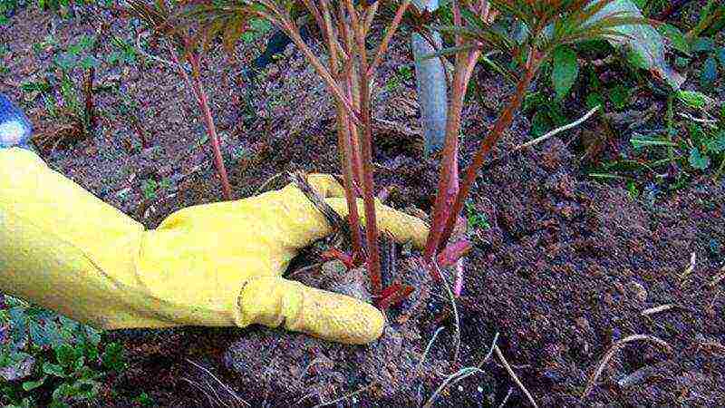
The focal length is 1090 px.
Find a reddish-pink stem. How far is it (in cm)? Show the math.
Pixel: (487, 147)
Edges: (438, 247), (534, 62)
Apparent size = √((534 − 438)² + (247 − 62)²) = 208 px
Physical size ≈ 10.4 cm
Depth = focal length × physical size / apparent size = 1090 × 10.4 / 208 = 54.5 cm
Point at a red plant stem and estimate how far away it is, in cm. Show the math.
Pixel: (449, 161)
Edges: (429, 261), (463, 58)
Apparent size = √((463 − 429)² + (261 − 58)²) = 206 px
Physical size ≈ 11.0 cm
Depth = focal length × physical size / apparent size = 1090 × 11.0 / 206 = 58.2 cm
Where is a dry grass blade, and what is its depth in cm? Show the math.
Pixel: (454, 311)
Edges: (435, 261), (458, 359)
Apparent size = √((458 − 435)² + (359 − 261)²) = 101 px
Physical size ≈ 5.5 cm
Depth = focal length × physical size / apparent size = 1090 × 5.5 / 101 = 59.4 cm
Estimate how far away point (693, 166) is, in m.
0.680
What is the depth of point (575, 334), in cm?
59.4
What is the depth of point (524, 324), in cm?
60.0
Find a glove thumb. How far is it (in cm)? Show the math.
Pixel: (307, 311)
Edges: (238, 296), (381, 327)
Apparent size = √((381 − 238)² + (327 − 296)²) = 146 px
Physical size ≈ 7.7 cm
Depth = focal length × physical size / apparent size = 1090 × 7.7 / 146 = 57.5 cm
